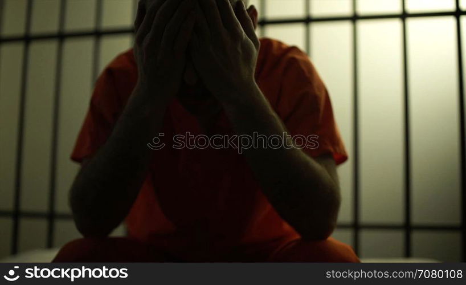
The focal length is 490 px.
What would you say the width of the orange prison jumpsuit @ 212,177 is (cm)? approx. 55.0 centimetres
